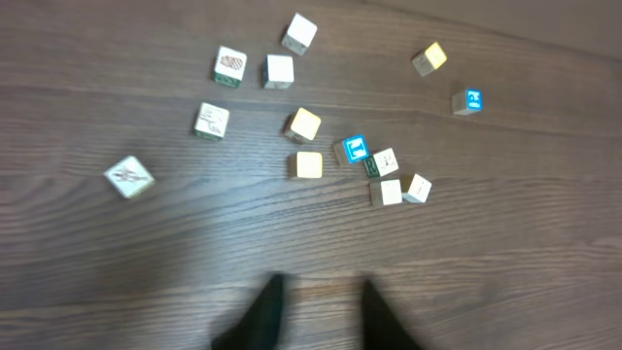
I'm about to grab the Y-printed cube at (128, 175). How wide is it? I'd say 1.2in.
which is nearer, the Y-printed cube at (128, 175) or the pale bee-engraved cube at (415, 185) Closer: the Y-printed cube
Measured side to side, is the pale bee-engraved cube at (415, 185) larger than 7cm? no
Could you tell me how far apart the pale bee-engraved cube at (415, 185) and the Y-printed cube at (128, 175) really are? It's about 13.3in.
